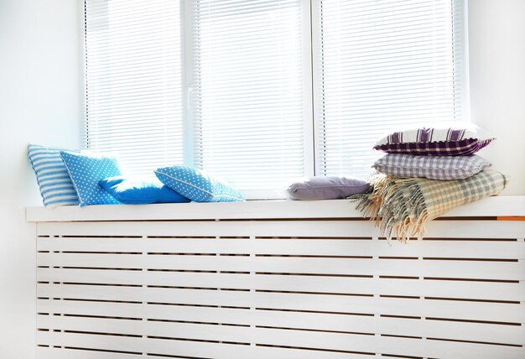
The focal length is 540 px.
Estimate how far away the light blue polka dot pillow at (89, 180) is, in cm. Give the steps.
Endpoints: (68, 174), (121, 174)
Real size ≈ 24.8 cm
Apparent size = 121 - 68 = 53 px
Distance = focal length × real size / apparent size = 540 × 24.8 / 53 = 252.7 cm
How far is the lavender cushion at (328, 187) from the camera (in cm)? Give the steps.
Endpoints: (286, 190), (370, 185)
Real size ≈ 33.5 cm
Apparent size = √((370 - 286)² + (190 - 185)²) = 84 px
Distance = focal length × real size / apparent size = 540 × 33.5 / 84 = 215.4 cm
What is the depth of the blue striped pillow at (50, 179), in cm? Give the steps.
Endpoints: (48, 147), (57, 205)
Real size ≈ 28.0 cm
Apparent size = √((57 - 48)² + (205 - 147)²) = 59 px
Distance = focal length × real size / apparent size = 540 × 28.0 / 59 = 256.3 cm
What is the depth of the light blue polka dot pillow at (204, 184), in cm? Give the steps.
Endpoints: (154, 171), (244, 200)
Real size ≈ 40.8 cm
Apparent size = √((244 - 154)² + (200 - 171)²) = 95 px
Distance = focal length × real size / apparent size = 540 × 40.8 / 95 = 231.9 cm
